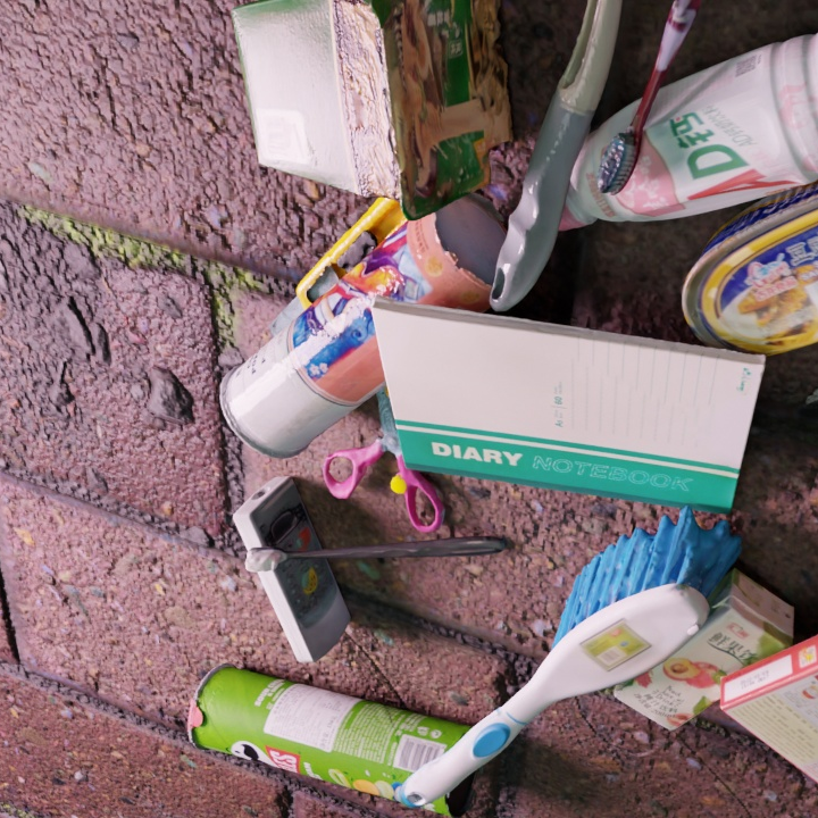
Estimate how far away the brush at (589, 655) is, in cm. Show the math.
Edge pixels: (406, 804), (728, 523)
Actual size across the view: about 28.4 cm
Apparent size = sqrt((728 - 406)^2 + (804 - 523)^2) = 427 px
Focal length: about 1040 px
Distance from the camera = focal length * actual size / apparent size = 1040 * 28.4 / 427 = 69.2 cm
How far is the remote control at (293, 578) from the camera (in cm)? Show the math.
Edge pixels: (256, 491), (325, 655)
Actual size across the view: about 13.1 cm
Apparent size = sqrt((325 - 256)^2 + (655 - 491)^2) = 178 px
Distance from the camera = focal length * actual size / apparent size = 1040 * 13.1 / 178 = 76.5 cm
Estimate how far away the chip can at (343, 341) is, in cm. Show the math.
Edge pixels: (231, 428), (502, 222)
Actual size across the view: about 20.6 cm
Apparent size = sqrt((502 - 231)^2 + (428 - 222)^2) = 340 px
Distance from the camera = focal length * actual size / apparent size = 1040 * 20.6 / 340 = 63.0 cm
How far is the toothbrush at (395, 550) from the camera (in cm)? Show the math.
Edge pixels: (245, 560), (506, 547)
Actual size across the view: about 18.0 cm
Apparent size = sqrt((506 - 245)^2 + (560 - 547)^2) = 261 px
Distance from the camera = focal length * actual size / apparent size = 1040 * 18.0 / 261 = 71.7 cm
